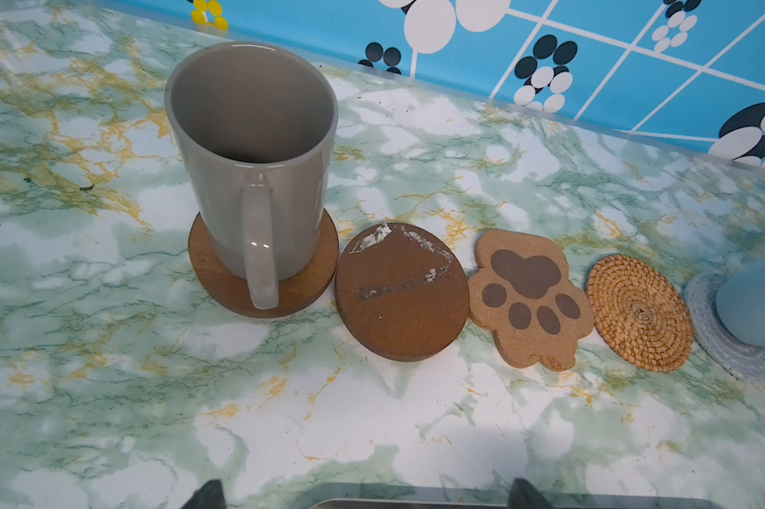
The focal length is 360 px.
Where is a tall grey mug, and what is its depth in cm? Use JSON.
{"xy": [251, 107], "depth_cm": 21.0}
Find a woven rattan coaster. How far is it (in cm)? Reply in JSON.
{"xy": [643, 320], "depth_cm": 32.5}
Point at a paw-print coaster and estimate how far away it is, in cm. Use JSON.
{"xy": [529, 305], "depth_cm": 30.6}
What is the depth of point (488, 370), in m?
0.281
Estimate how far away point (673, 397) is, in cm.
30.6
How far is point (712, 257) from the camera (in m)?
0.388
